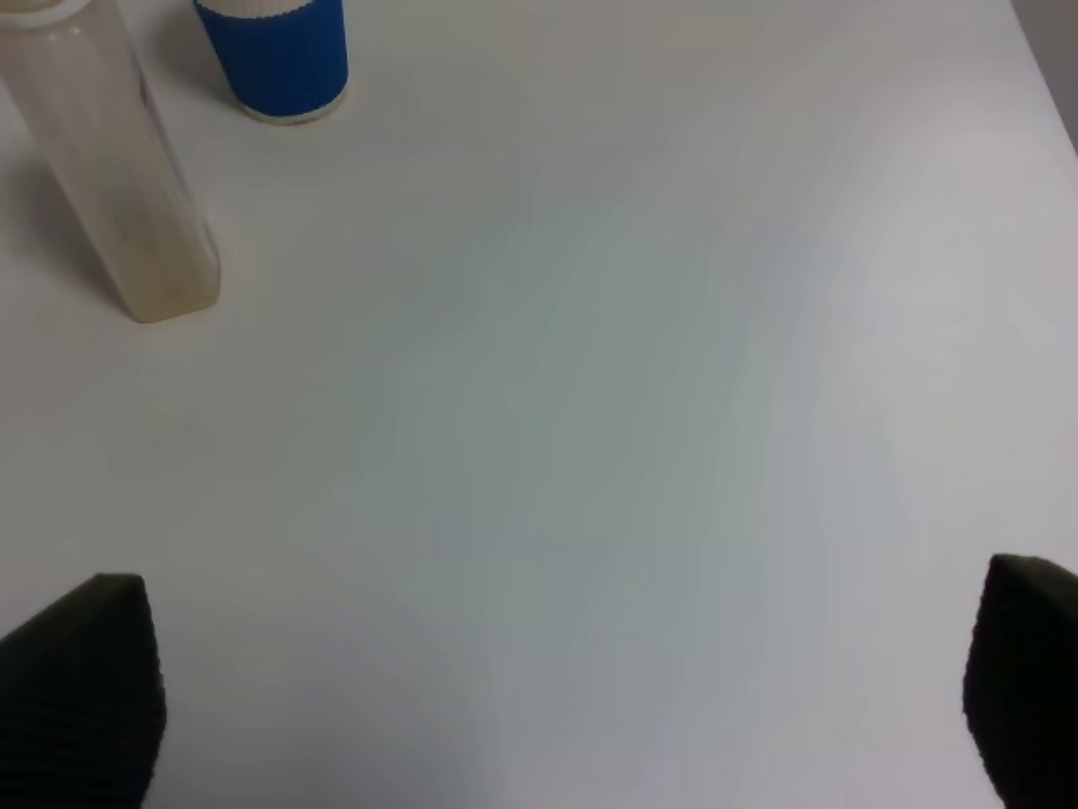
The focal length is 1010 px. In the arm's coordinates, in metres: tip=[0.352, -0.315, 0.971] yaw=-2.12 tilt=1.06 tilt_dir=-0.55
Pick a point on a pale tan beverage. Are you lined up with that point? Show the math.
Pale tan beverage: at (144, 235)
Where the gripper would land, going straight down: below the picture
Offset right in the picture ≈ -0.151 m
Offset up in the picture ≈ 0.239 m
Picture right, in the arm's axes = (cos(yaw), sin(yaw)) = (cos(-2.12), sin(-2.12)) = (-0.522, -0.853)
Picture up, in the arm's axes = (-sin(yaw), cos(yaw)) = (0.853, -0.522)
Move = offset right · picture right + offset up · picture up = -0.151 · (-0.522, -0.853) + 0.239 · (0.853, -0.522) = (0.283, 0.004) m
Goal = tip + move = (0.352, -0.315) + (0.283, 0.004) = (0.635, -0.311) m
Length of the move = √(0.283² + 0.004²) = 0.283 m
Lined up (within 0.02 m)? 0.283 ≥ 0.02, so no
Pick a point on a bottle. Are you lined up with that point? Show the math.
Bottle: at (115, 179)
Where the gripper would land, going straight down: below the picture
Offset right in the picture ≈ -0.151 m
Offset up in the picture ≈ 0.236 m
Picture right, in the arm's axes = (cos(yaw), sin(yaw)) = (cos(-2.12), sin(-2.12)) = (-0.522, -0.853)
Picture up, in the arm's axes = (-sin(yaw), cos(yaw)) = (0.853, -0.522)
Move = offset right · picture right + offset up · picture up = -0.151 · (-0.522, -0.853) + 0.236 · (0.853, -0.522) = (0.280, 0.006) m
Goal = tip + move = (0.352, -0.315) + (0.280, 0.006) = (0.632, -0.309) m
Length of the move = √(0.280² + 0.006²) = 0.280 m
Lined up (within 0.02 m)? 0.280 ≥ 0.02, so no
